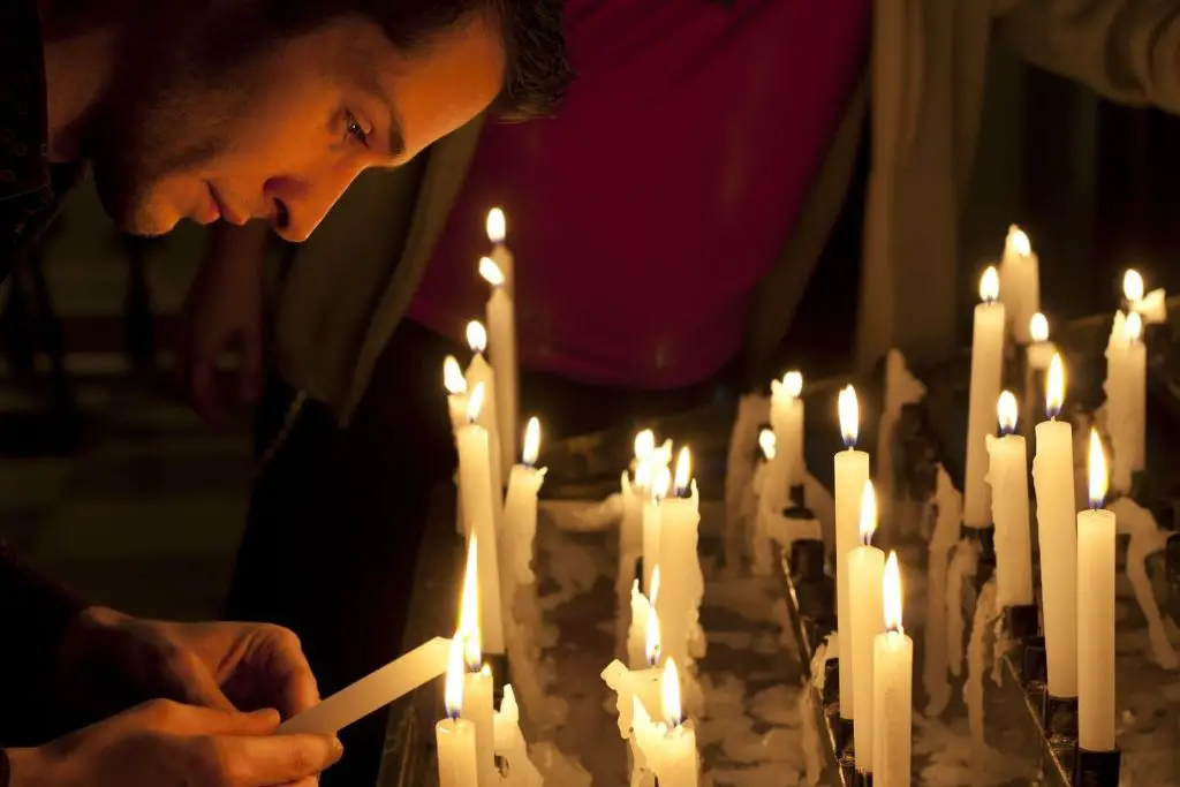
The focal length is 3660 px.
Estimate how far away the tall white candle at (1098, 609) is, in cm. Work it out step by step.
Edge pixels: (1098, 432), (1096, 752)
Real span ≈ 19.4 cm
Span in pixels = sqrt((1098 - 1096)^2 + (752 - 432)^2) = 320 px
Distance = focal length * real span / span in pixels = 3660 * 19.4 / 320 = 221.9 cm
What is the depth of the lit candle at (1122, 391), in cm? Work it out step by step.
Edge pixels: (1125, 314), (1124, 494)
Real span ≈ 12.5 cm
Span in pixels = sqrt((1125 - 1124)^2 + (494 - 314)^2) = 180 px
Distance = focal length * real span / span in pixels = 3660 * 12.5 / 180 = 254.2 cm
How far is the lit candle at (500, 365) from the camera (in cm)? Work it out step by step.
Edge pixels: (490, 256), (512, 466)
Real span ≈ 15.3 cm
Span in pixels = sqrt((512 - 490)^2 + (466 - 256)^2) = 211 px
Distance = focal length * real span / span in pixels = 3660 * 15.3 / 211 = 265.4 cm
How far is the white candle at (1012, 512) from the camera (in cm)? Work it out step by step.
Edge pixels: (1004, 391), (1013, 606)
Real span ≈ 14.0 cm
Span in pixels = sqrt((1013 - 1004)^2 + (606 - 391)^2) = 215 px
Distance = focal length * real span / span in pixels = 3660 * 14.0 / 215 = 238.3 cm
